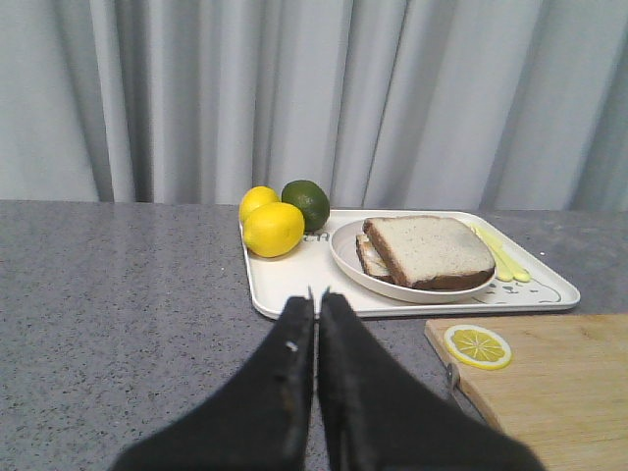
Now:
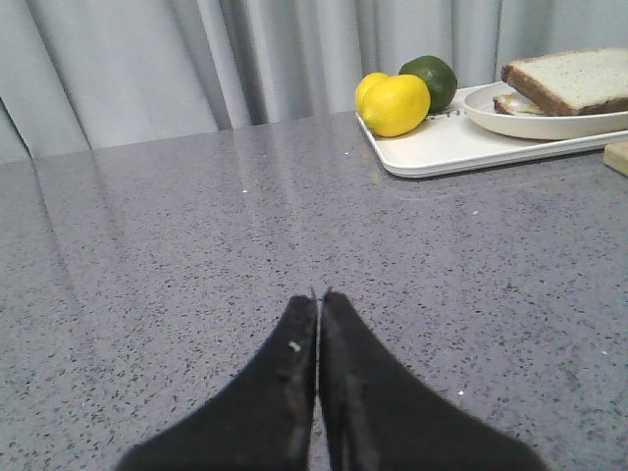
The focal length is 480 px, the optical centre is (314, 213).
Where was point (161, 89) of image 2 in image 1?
[43, 153]
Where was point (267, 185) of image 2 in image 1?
[139, 299]
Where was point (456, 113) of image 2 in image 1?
[326, 237]
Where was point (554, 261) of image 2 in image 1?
hidden
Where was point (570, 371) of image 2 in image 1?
out of view
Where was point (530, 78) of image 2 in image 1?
[383, 239]
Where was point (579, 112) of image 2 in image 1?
[413, 285]
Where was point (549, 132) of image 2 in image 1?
[389, 294]
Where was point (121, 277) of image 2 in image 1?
out of view
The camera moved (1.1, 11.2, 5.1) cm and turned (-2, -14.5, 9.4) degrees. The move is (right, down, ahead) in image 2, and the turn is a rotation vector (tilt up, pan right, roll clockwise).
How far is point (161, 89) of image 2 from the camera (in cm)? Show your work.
Same point in image 1: (43, 153)
Lens distortion: small
Corrected for the turn = (43, 153) rotated by (2, 14.5, -9.4) degrees = (178, 174)
Disparity in y = 174 - 89 = 85 px
Pixels from centre = 174 - 213 = -39 px
Depth = (focal length × move down - pixels from centre × move ahead) / disparity = (480 × 11.2 - (-39) × 5.1) / 85 = (5376 - (-198.9)) / 85 = 5574.9 / 85 = 65.6 cm
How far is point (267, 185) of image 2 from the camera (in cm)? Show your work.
Same point in image 1: (139, 299)
Lens distortion: small
Corrected for the turn = (139, 299) rotated by (2, 14.5, -9.4) degrees = (281, 294)
Disparity in y = 294 - 185 = 109 px
Pixels from centre = 294 - 213 = 81 px
Depth = (focal length × move down - pixels from centre × move ahead) / disparity = (480 × 11.2 - 81 × 5.1) / 109 = (5376 - 413.1) / 109 = 4962.9 / 109 = 45.5 cm
